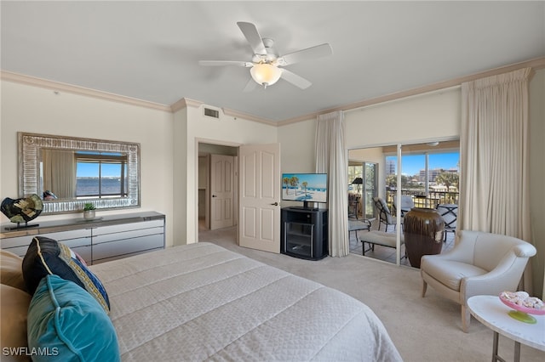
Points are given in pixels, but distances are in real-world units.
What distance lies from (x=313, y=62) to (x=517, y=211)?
2.72 m

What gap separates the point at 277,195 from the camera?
4207 mm

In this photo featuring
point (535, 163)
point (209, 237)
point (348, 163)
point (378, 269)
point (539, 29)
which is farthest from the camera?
point (209, 237)

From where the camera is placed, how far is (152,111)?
3895mm

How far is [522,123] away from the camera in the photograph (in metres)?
2.51

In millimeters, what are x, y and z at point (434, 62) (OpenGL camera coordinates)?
(1770, 1296, -2543)

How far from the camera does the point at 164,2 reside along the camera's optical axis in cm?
170

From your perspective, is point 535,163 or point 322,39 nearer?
point 322,39

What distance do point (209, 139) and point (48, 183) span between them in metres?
2.23

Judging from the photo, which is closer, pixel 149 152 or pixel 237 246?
pixel 149 152

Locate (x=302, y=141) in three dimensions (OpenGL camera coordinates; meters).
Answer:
(0.62, 0.81, -4.78)

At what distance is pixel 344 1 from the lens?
5.52 ft

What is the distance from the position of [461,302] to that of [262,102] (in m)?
3.52

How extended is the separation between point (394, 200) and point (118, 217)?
4.21m

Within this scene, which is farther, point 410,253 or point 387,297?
point 410,253

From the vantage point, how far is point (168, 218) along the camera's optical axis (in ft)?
13.4

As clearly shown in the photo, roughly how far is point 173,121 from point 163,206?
151 cm

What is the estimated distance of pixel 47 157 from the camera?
9.95 ft

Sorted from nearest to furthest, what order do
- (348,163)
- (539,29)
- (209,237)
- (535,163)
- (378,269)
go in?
(539,29), (535,163), (378,269), (348,163), (209,237)

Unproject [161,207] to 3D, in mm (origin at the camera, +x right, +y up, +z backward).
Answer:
(-1918, -463, -4023)

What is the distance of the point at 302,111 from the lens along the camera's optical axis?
14.5 feet

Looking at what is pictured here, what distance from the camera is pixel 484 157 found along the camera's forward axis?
2.72 meters

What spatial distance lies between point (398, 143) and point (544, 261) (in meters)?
2.02
